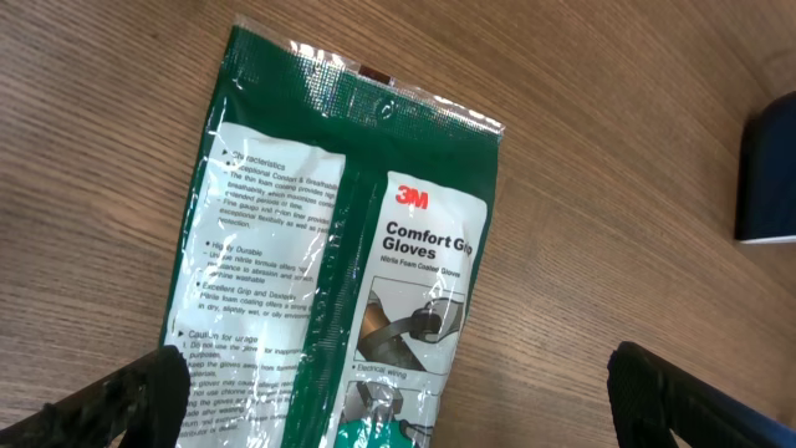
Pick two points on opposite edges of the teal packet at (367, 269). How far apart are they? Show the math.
True size ≈ 13.2 cm
Edge pixels: (182, 225), (469, 294)
Size in the image = √((469 − 182)² + (294 − 225)²) = 295 px
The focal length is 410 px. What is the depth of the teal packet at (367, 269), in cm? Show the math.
Distance = focal length × true size / size in the image = 410 × 13.2 / 295 = 18.3 cm
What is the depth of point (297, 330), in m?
0.17
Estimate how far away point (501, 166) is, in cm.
22.6
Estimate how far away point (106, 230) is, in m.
0.15
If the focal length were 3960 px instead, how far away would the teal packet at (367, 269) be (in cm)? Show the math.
Distance = focal length × true size / size in the image = 3960 × 13.2 / 295 = 177.2 cm
